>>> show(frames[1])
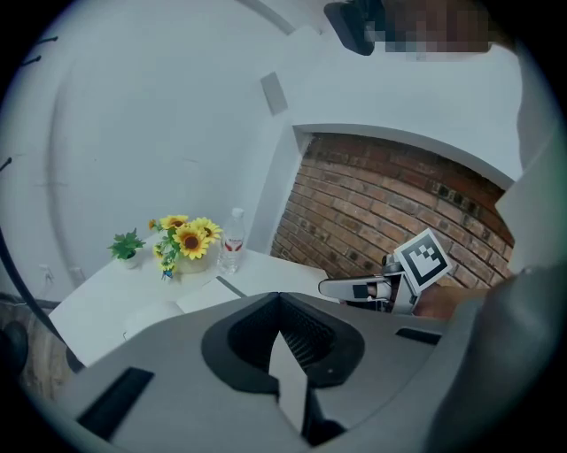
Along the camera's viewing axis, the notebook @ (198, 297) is 297 millimeters out.
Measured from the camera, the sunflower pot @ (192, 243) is 318 millimeters away.
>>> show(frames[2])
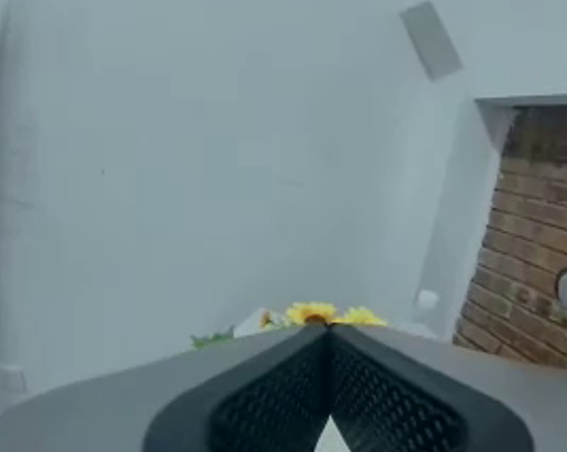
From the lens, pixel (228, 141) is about 771 millimeters away.
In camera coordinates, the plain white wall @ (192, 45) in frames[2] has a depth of 685 millimeters.
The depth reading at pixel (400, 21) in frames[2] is 787 millimeters.
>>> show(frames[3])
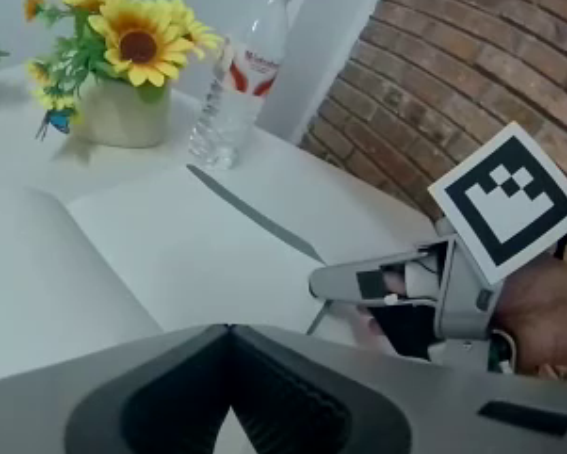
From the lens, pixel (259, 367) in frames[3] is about 92 millimeters away.
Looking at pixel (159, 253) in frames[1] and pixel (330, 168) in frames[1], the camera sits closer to pixel (159, 253) in frames[1].
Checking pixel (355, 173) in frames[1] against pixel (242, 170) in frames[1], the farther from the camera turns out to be pixel (242, 170) in frames[1].
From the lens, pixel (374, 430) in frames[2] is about 84 millimeters away.
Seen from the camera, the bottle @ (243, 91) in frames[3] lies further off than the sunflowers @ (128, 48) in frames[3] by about 64 millimeters.
